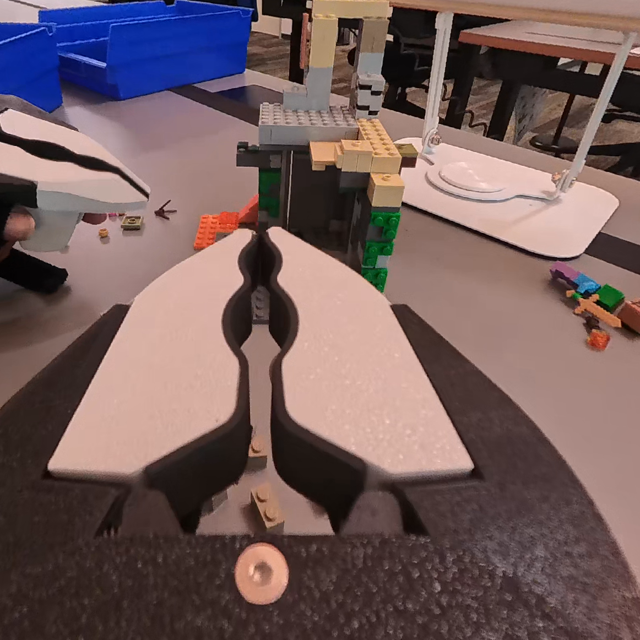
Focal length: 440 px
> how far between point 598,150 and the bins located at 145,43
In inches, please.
~90.6 inches
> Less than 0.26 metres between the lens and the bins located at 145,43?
No
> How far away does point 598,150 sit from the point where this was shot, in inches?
~87.1 inches
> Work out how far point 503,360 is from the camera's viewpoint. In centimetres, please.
~27.5 centimetres
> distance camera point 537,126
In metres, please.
~2.903 metres
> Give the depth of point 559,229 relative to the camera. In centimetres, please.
~39.0 centimetres
